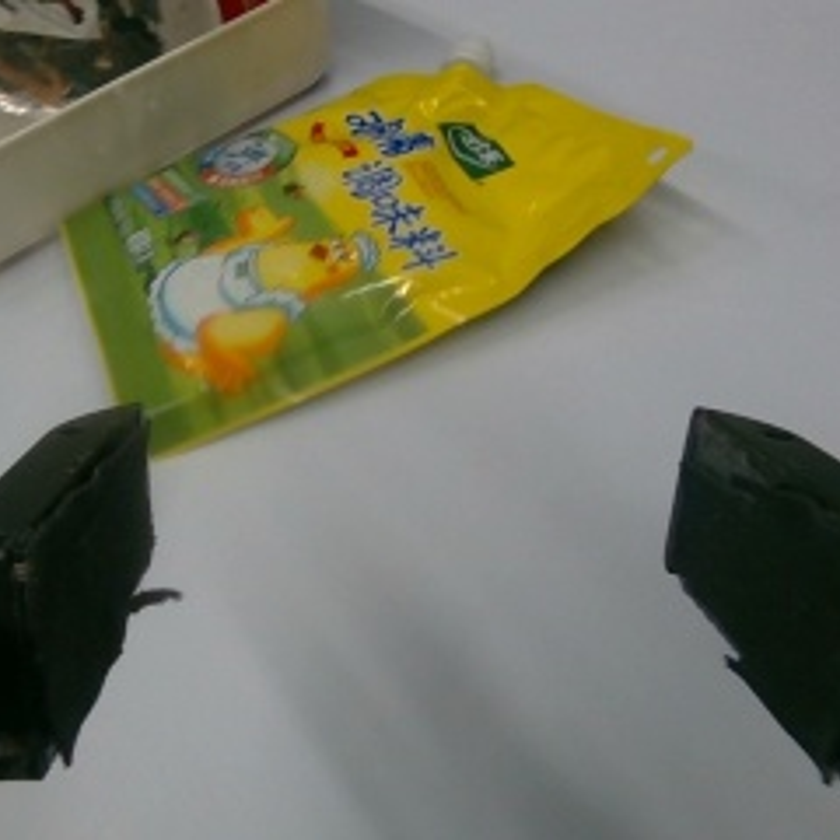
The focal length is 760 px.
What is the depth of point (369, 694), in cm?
18.6
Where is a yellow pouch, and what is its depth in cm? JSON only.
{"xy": [337, 236], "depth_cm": 25.9}
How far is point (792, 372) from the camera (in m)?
0.218
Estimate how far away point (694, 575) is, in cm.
9.4
